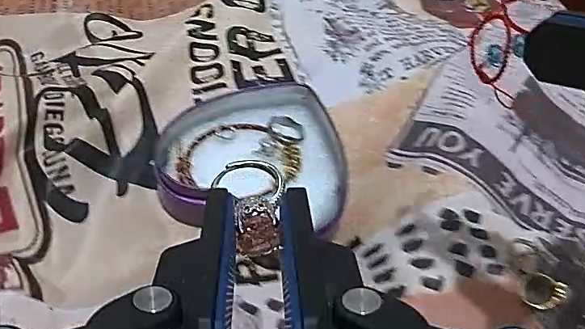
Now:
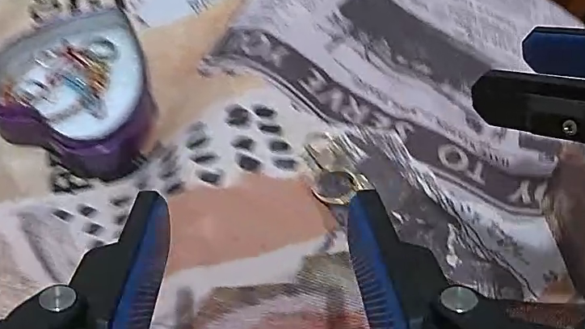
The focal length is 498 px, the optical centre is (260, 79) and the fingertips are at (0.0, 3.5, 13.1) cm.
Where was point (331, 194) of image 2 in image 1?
[535, 300]
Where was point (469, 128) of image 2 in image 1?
out of view
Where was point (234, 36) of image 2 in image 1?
[426, 131]
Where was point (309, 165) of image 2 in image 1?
[514, 271]
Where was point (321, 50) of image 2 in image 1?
[507, 151]
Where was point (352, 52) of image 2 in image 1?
[530, 153]
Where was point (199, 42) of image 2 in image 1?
[381, 130]
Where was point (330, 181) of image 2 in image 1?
[532, 287]
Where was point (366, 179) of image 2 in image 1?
[563, 285]
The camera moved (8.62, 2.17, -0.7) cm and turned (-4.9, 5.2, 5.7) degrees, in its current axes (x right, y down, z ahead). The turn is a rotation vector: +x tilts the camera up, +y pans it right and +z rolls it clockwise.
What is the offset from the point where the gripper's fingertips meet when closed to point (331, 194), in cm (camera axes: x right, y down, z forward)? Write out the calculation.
Match in image 1: (535, 300)
Lens distortion: too large to triangulate
Estimated depth ≈ 21.2 cm
Right of the camera = (x - centre x) · depth / focal length = (331 - 260) · 21.2 / 498 = 3.0 cm
Down from the camera = (y - centre y) · depth / focal length = (194 - 79) · 21.2 / 498 = 4.9 cm
From the fingertips = (right, down, depth) - fingertips = (3.0, 4.9, 21.2) - (0.0, 3.5, 13.1) = (3.0, 1.4, 8.1) cm
Would the fingertips close on that exact spot? no
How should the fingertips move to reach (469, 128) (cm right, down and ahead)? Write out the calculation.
Match in image 1: out of view, so can't triangulate
Estimated depth ≈ 25.2 cm
Right of the camera ≈ 11.3 cm
Down from the camera ≈ 2.6 cm
From the fingertips = (right, down, depth) - fingertips = (11.3, 2.6, 25.2) - (0.0, 3.5, 13.1) = (11.3, -0.9, 12.1) cm
Would the fingertips close on that exact spot? no
